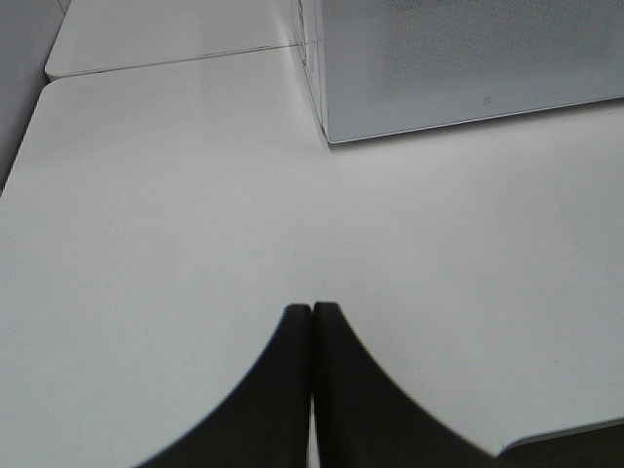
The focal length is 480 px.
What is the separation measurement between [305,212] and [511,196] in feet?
0.67

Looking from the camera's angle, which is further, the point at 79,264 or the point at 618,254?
the point at 79,264

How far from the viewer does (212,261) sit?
17.97 inches

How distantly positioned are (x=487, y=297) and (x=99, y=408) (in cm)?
32.1

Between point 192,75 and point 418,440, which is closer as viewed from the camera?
point 418,440

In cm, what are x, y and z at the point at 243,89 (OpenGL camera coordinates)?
(-9.0, 16.6, -64.8)

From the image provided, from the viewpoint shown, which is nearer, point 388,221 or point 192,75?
point 388,221

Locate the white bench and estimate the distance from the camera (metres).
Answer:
(145, 243), 0.480 metres

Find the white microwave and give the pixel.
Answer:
[467,58]

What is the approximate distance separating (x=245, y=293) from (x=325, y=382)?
350 mm

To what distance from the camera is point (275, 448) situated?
0.06 metres

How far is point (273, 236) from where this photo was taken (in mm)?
471

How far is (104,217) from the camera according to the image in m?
0.51

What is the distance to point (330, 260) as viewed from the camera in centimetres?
44.5

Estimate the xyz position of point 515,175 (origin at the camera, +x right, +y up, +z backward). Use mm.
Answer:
(210, 39, -496)

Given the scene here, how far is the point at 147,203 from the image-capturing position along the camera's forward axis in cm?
51.8

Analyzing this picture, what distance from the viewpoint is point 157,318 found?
421 millimetres

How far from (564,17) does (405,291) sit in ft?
1.00

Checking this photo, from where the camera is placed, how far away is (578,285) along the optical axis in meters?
0.41
